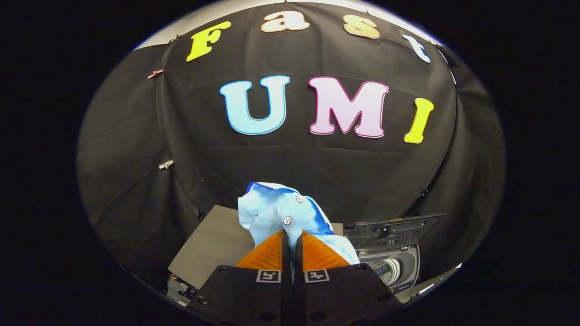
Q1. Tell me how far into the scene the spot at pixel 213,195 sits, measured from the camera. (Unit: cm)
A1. 100.6 centimeters.

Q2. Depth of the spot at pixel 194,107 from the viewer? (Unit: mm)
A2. 638 millimeters.

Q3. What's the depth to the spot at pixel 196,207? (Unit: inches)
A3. 40.5 inches.

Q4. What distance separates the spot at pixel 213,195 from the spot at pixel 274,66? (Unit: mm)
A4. 1047 millimeters.

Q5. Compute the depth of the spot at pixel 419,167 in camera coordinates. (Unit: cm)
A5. 68.2 centimeters.

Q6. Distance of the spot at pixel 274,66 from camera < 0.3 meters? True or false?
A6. False.

